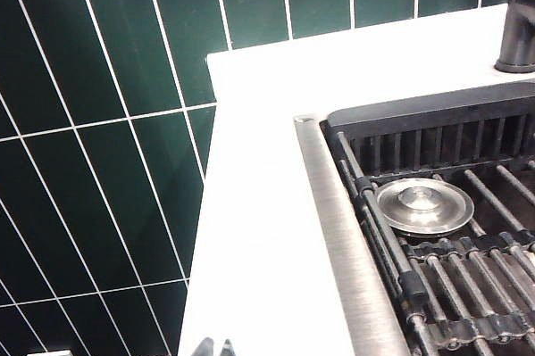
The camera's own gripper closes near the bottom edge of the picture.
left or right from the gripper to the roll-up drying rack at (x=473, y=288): right
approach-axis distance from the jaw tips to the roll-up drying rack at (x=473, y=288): 16 cm
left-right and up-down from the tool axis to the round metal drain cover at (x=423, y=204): right: 15 cm; down: 10 cm
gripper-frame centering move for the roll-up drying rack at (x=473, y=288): right: 16 cm; down: 12 cm
